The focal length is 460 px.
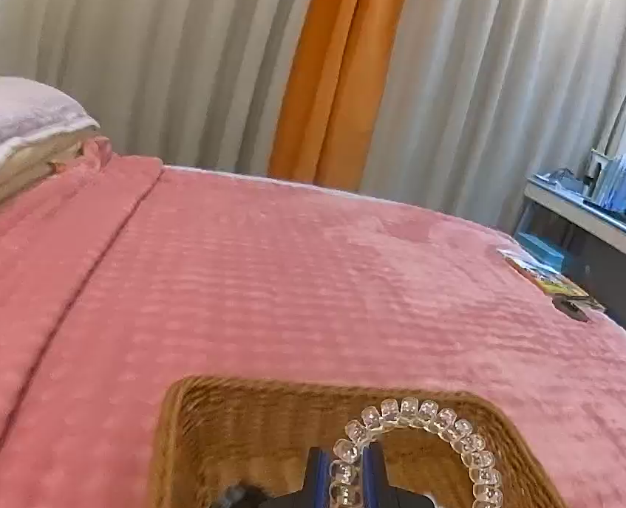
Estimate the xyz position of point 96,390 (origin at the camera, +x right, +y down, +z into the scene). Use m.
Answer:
(-0.201, 0.115, 0.371)

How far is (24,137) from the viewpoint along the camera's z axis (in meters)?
0.764

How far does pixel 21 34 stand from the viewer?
61.40 inches

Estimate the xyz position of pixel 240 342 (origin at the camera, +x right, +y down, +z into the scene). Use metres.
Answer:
(-0.082, 0.098, 0.504)

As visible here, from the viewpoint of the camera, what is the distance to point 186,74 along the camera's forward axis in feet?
5.767

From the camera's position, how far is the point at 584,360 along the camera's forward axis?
25.88 inches

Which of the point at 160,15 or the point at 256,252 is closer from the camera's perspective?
the point at 256,252

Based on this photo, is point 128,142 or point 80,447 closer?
point 80,447

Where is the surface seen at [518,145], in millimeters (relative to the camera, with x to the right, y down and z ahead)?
(1018, -591, 2118)

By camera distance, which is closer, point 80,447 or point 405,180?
point 80,447

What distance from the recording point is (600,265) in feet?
6.455

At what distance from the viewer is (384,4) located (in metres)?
1.796

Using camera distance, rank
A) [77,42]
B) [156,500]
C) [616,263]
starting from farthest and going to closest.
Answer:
[616,263], [77,42], [156,500]

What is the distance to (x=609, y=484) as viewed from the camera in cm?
36.8

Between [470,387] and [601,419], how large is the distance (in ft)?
0.675

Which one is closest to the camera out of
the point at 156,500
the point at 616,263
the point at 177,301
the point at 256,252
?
the point at 156,500

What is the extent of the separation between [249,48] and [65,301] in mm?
1559

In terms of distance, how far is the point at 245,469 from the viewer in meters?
0.320

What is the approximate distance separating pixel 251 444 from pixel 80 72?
6.261ft

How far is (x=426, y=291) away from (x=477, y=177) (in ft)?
5.168

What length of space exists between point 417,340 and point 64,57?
189.9 centimetres

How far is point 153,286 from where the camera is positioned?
587 millimetres

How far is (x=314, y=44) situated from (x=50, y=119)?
1212 millimetres
